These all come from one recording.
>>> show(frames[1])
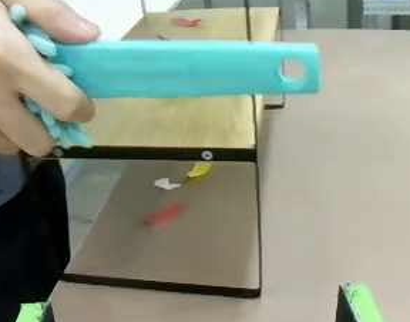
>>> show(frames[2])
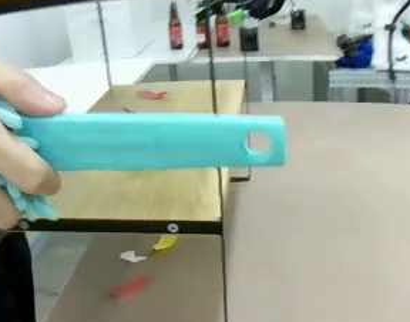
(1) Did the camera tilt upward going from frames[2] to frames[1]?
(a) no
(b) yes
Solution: a
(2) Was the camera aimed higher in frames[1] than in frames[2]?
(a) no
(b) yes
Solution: a
